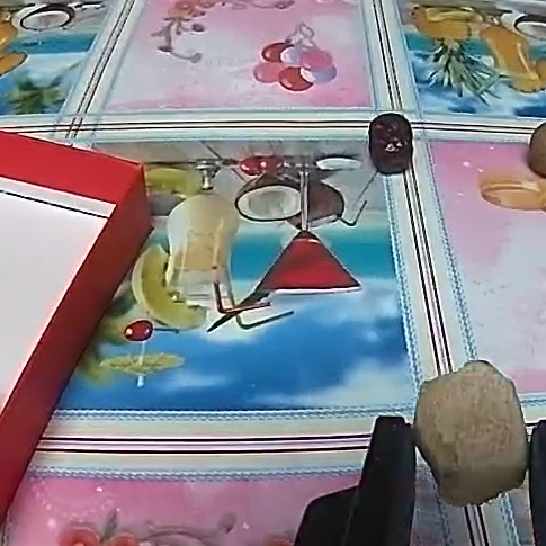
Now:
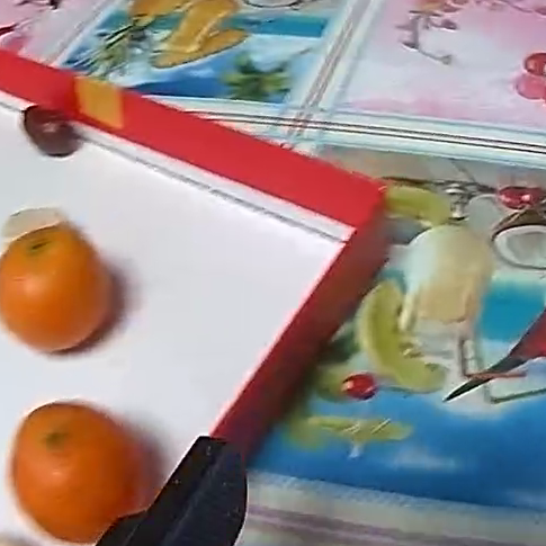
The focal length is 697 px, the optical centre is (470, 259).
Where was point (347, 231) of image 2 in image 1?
[113, 209]
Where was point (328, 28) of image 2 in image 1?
[94, 42]
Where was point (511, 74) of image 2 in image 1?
[251, 64]
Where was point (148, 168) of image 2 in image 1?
out of view
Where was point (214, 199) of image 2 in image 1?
[8, 199]
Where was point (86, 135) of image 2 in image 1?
out of view
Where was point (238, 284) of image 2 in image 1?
[34, 264]
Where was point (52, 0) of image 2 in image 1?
out of view
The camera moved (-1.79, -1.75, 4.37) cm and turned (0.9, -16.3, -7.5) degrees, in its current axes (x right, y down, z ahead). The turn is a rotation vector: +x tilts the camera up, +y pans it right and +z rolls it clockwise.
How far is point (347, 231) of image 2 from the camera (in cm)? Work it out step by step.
In image 1: (113, 209)
Lens distortion: too large to triangulate
Depth by eye ~ 20.7 cm
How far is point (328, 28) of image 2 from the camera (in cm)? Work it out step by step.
In image 1: (94, 42)
Lens distortion: too large to triangulate
Depth by eye ~ 30.4 cm
